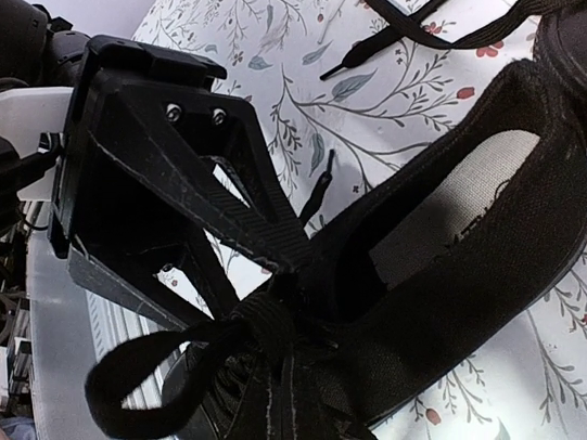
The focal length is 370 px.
Q1. If the image were spun half a turn in its own plane, would the knot at (267, 318) lie to the left or right of the shoe at (469, 195)?
A1. Right

Q2. If someone at the camera is told to take the rightmost of the two, which do they pick, the shoe at (469, 195) or the knot at (267, 318)?
A2. The shoe

Q3. With y measured upward from the image's bottom edge, which of the shoe at (469, 195) or the knot at (267, 318) comes first when sorting by y ascending?
A3. The knot

Q4. Is the flowered table cover at (547, 379) closest to the right or left edge of the photo?
A4. Right

